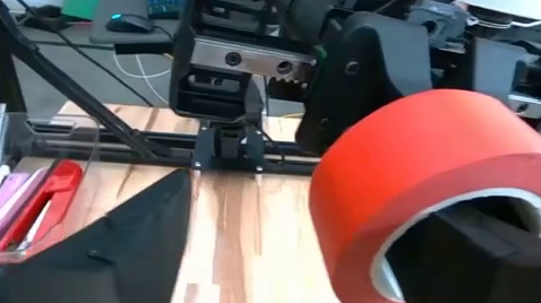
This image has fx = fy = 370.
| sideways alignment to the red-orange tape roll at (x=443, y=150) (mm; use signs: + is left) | -29 |
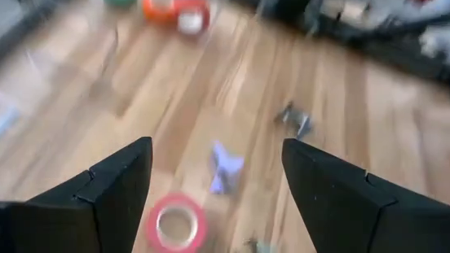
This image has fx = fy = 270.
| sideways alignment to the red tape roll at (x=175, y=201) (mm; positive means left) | +32 |
